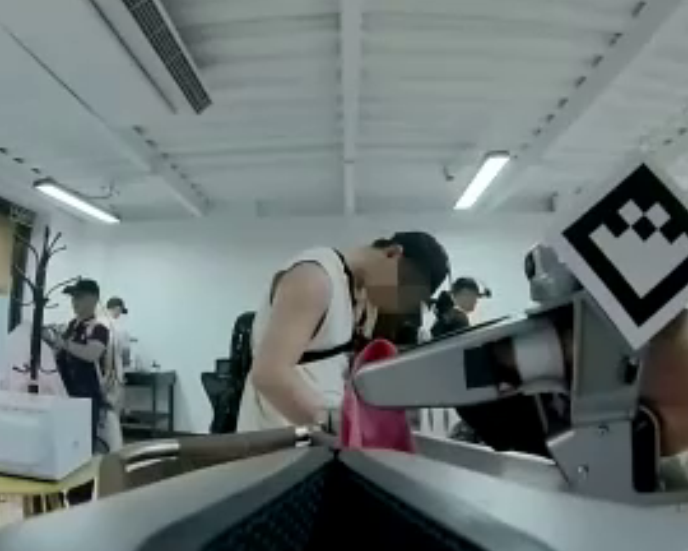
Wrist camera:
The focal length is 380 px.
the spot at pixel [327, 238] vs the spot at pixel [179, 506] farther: The spot at pixel [327, 238]
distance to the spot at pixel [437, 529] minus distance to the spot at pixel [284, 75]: -8 ft
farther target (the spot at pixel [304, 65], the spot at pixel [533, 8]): The spot at pixel [304, 65]
